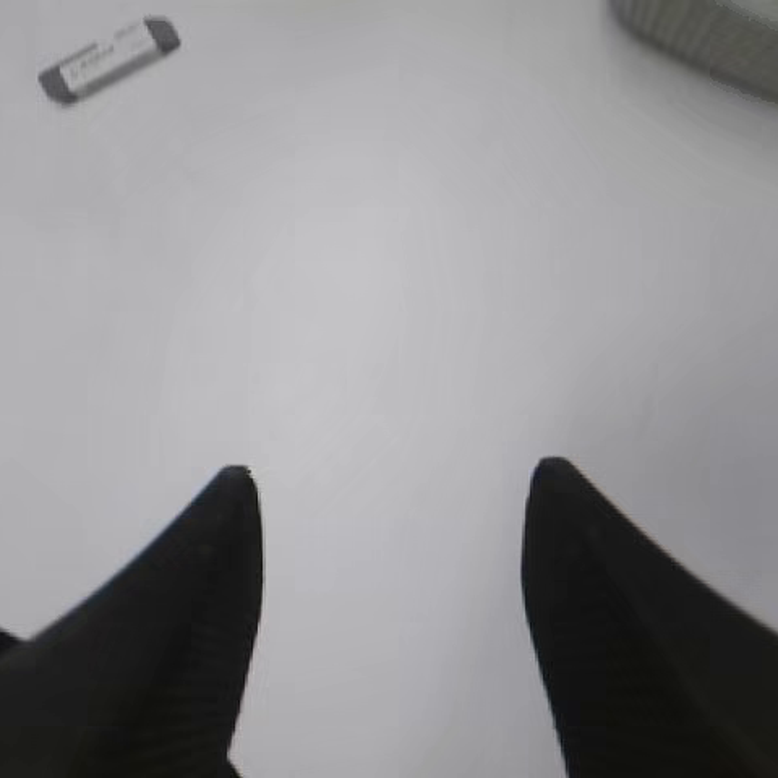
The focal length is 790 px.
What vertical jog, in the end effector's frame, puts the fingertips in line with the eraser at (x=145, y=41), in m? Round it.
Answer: It's 0.05 m up in the gripper's frame.
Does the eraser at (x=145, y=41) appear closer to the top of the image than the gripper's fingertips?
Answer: Yes.
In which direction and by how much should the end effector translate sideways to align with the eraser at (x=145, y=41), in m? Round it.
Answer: Estimate: 0.11 m to the left.
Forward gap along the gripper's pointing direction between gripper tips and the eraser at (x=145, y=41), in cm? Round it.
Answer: About 29 cm.
